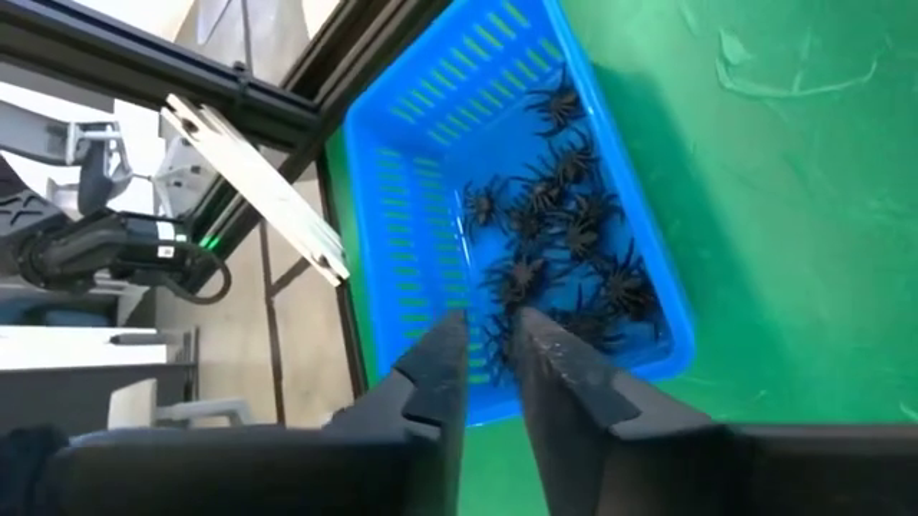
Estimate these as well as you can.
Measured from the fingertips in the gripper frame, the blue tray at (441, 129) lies 20 mm to the left, 34 mm up and 147 mm forward.
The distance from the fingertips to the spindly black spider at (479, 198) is 128 mm.
